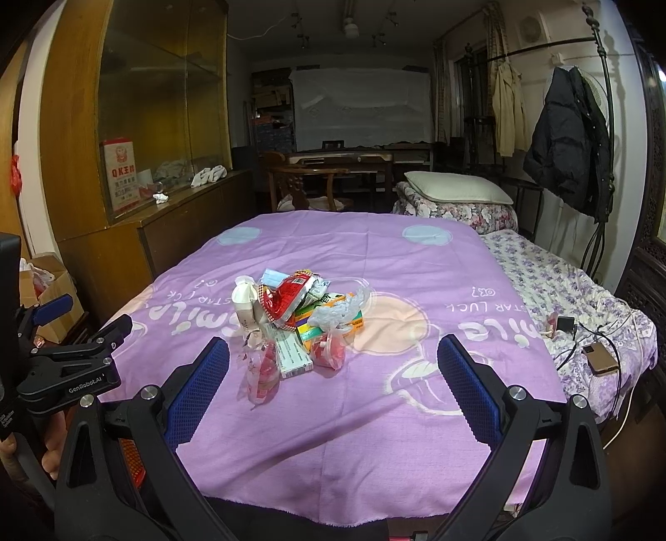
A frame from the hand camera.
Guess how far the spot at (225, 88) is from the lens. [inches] Around 51.7 inches.
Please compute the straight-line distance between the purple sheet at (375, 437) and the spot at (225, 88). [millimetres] Around 1926 millimetres.
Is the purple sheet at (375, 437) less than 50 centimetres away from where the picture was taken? Yes.
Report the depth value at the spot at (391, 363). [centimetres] Around 33.2 centimetres.
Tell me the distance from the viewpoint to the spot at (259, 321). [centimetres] Around 36.1 centimetres.
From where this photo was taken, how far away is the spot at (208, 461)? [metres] Around 0.203 metres.
